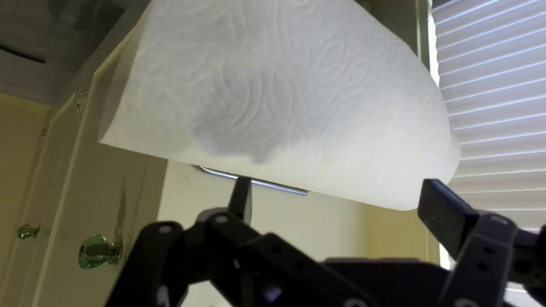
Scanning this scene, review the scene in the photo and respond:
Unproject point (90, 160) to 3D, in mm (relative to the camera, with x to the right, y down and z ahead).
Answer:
(-283, 10, 479)

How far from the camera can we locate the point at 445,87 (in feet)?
1.437

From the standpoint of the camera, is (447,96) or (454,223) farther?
(447,96)

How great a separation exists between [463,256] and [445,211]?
2.00 inches

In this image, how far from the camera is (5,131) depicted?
939 mm

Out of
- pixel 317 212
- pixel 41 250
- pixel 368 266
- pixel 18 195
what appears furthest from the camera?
pixel 18 195

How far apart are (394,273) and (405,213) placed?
0.370 metres

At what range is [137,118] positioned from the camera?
0.431ft

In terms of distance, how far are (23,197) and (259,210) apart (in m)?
0.951

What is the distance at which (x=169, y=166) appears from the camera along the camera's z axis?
0.257m

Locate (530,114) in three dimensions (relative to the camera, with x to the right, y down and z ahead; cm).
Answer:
(29.3, -4.6, 36.0)

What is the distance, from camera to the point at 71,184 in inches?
21.29

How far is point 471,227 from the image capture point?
0.119 m

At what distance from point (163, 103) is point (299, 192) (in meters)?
0.241

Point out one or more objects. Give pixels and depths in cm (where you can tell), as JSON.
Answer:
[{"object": "white cabinet", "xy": [307, 217], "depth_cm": 36.4}, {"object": "bar", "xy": [273, 184]}, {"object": "towels", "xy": [277, 85]}]

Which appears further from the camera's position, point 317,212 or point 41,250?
point 41,250

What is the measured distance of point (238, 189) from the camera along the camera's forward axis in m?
0.140

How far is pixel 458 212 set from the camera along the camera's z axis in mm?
126
